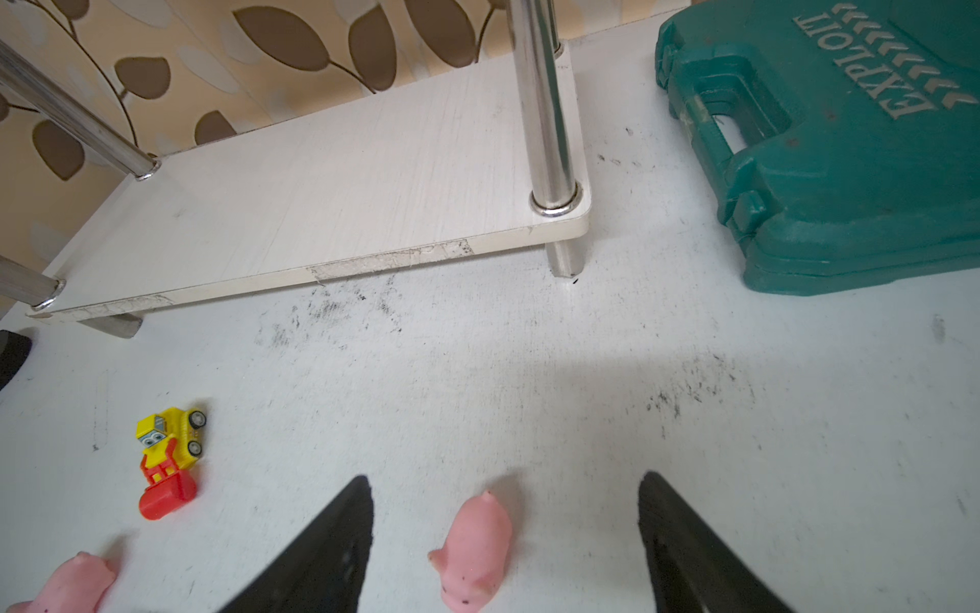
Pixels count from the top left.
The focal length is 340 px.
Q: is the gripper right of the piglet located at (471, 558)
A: yes
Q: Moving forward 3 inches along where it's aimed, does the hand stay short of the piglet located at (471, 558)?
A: no
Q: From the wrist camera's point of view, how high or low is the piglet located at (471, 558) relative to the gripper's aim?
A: down by 3.5 inches
